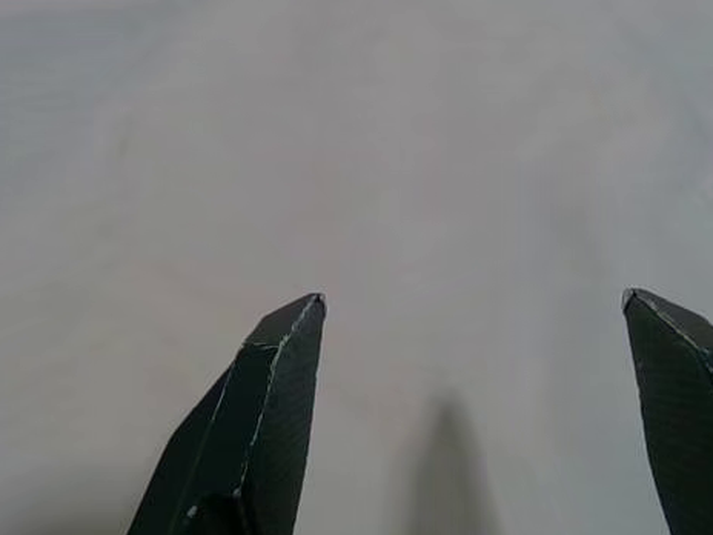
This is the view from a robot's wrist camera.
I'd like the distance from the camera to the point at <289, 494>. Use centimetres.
8.5 centimetres

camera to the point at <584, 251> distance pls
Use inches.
8.3 inches

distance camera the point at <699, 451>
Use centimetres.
7.7 centimetres

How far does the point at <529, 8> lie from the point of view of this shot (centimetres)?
32.7 centimetres

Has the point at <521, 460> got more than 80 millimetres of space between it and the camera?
yes

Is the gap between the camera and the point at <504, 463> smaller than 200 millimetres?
yes

